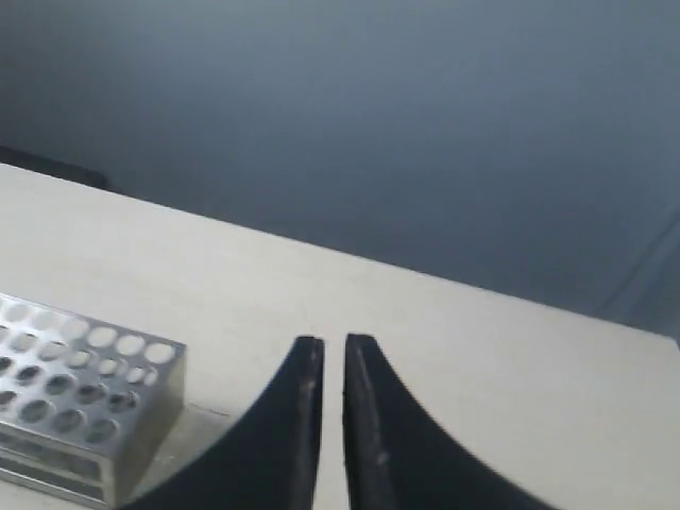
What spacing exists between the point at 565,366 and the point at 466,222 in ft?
1.274

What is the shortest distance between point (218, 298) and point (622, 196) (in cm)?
68.7

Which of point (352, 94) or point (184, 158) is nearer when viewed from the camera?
point (352, 94)

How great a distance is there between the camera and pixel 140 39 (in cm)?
91.4

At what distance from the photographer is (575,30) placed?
0.758 m

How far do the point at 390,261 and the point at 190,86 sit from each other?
0.501 metres

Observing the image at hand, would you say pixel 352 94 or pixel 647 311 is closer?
pixel 352 94

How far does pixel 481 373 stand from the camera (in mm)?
591

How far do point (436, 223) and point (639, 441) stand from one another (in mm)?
508

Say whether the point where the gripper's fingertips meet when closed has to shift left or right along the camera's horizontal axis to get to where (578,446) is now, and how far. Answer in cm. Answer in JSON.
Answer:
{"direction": "right", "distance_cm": 24.2}

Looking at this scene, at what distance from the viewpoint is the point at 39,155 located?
3.556 ft

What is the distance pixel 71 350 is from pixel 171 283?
8.16 inches

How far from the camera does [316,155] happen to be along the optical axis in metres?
0.951

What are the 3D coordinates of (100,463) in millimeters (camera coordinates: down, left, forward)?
(157, 162, 360)

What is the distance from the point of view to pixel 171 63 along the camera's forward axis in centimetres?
92.1

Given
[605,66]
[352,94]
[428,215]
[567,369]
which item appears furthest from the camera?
[428,215]

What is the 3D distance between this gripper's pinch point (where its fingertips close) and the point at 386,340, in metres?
0.500

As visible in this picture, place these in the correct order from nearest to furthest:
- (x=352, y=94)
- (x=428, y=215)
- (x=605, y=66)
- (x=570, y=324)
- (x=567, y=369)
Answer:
(x=567, y=369), (x=570, y=324), (x=605, y=66), (x=352, y=94), (x=428, y=215)

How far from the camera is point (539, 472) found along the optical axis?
19.64 inches

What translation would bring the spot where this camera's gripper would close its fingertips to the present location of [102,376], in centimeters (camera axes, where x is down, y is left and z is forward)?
(7.9, 18.1, 28.7)

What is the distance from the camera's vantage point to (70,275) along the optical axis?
0.610 m

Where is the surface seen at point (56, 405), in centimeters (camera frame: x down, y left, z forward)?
(12.4, 20.3, 38.1)

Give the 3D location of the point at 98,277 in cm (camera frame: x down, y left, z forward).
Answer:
(5.2, 28.0, 61.5)

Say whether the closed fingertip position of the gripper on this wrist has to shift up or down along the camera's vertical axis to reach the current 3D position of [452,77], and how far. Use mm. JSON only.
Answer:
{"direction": "up", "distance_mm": 277}

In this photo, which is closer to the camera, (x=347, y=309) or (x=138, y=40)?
(x=347, y=309)

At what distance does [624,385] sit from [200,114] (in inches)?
30.90

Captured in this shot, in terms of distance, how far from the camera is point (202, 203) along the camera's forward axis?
1070mm
